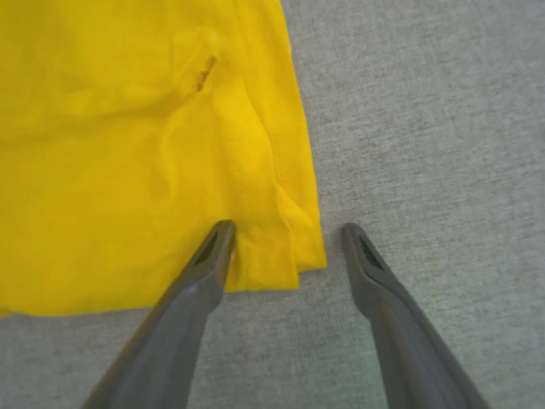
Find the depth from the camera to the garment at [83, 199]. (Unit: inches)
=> 4.4
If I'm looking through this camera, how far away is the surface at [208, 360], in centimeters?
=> 9.9
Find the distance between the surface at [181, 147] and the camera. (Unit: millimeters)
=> 107
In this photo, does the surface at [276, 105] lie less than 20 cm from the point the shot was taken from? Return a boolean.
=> true
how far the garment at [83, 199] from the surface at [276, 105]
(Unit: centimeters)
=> 8.4
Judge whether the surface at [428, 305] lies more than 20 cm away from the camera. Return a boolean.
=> false
